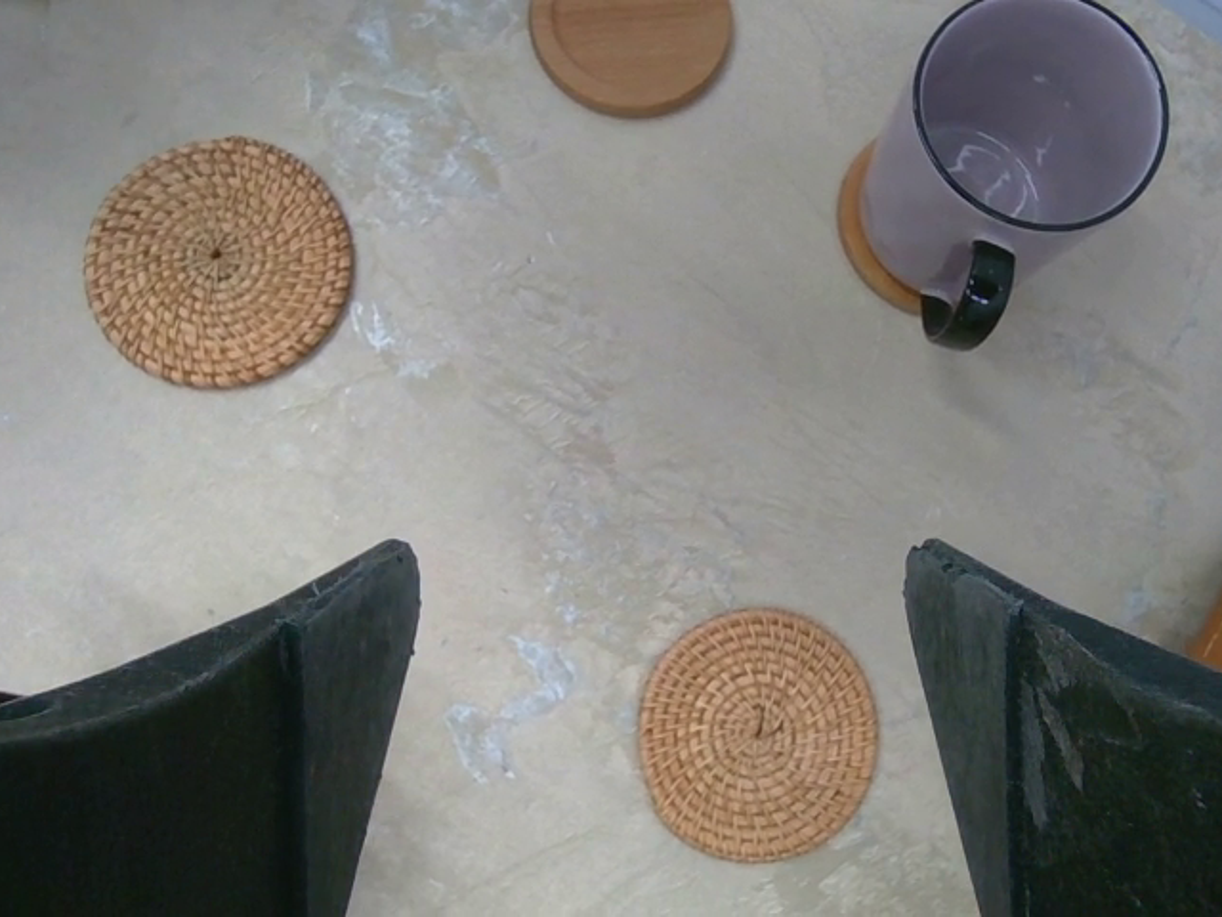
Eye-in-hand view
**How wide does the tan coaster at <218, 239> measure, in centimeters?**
My estimate is 10.7 cm.

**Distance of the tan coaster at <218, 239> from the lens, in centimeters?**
About 34.2 cm from the camera.

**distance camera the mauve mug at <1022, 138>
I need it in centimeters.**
About 34.7 cm from the camera.

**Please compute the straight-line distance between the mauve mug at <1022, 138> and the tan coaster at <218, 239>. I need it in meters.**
0.339 m

